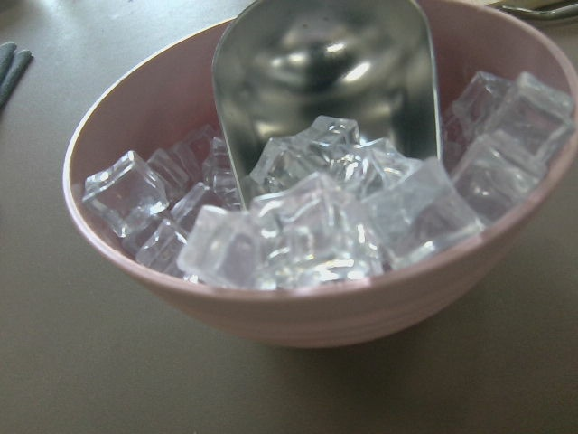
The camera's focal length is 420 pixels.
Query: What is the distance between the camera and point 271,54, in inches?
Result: approx. 8.1 inches
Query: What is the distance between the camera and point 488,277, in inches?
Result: approx. 8.6 inches
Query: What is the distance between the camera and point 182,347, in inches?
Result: approx. 9.0 inches
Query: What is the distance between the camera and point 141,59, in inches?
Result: approx. 15.8 inches
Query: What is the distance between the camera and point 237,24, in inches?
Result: approx. 7.9 inches
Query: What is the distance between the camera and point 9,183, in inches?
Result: approx. 13.3 inches
